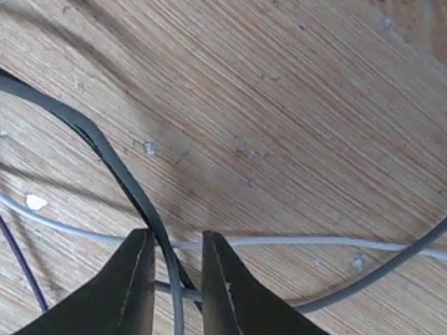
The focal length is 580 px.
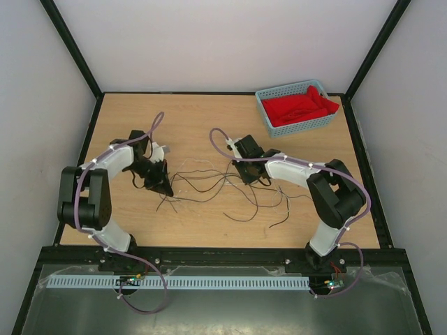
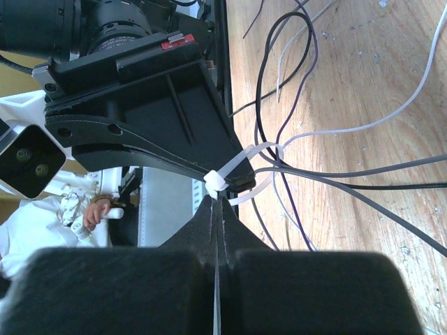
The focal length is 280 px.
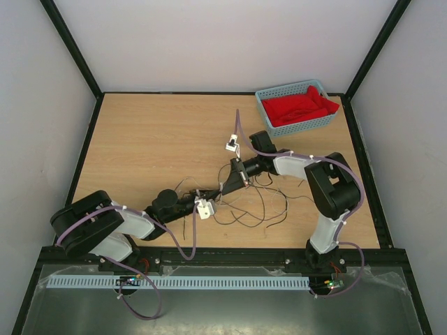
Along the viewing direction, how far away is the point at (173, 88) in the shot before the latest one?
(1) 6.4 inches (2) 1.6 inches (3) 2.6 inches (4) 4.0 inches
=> 1
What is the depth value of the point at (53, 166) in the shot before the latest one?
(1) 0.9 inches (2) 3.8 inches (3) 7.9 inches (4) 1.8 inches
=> 3
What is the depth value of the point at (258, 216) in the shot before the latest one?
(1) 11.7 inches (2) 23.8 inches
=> 1
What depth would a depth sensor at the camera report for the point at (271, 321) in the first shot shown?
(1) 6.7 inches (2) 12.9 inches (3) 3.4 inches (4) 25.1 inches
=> 3
